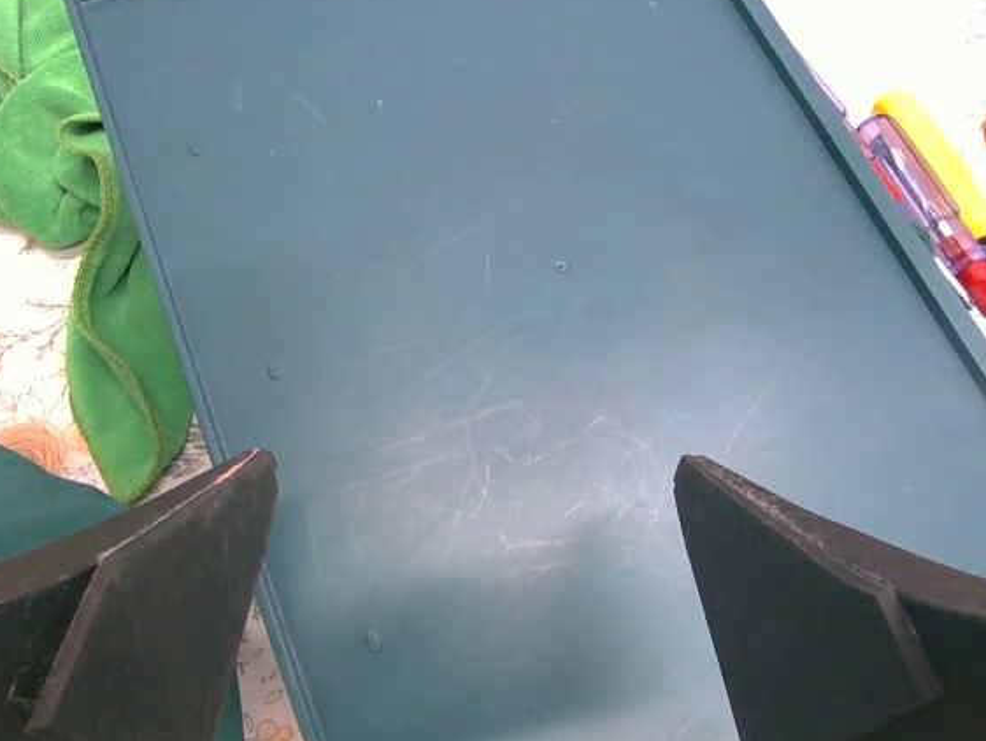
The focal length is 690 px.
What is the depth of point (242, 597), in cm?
13.1
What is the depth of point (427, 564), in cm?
18.5
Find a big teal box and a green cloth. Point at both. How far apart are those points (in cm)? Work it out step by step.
Big teal box: at (513, 236), depth ≈ 21.5 cm
Green cloth: at (16, 116), depth ≈ 34.5 cm
Gap across the image ≈ 26.2 cm
Depth gap = 34.5 - 21.5 = 13.0 cm
Total distance = √(gap across the image² + depth gap²) = √(26.2² + 13.0²) = 29.2 cm
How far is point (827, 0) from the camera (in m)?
0.463
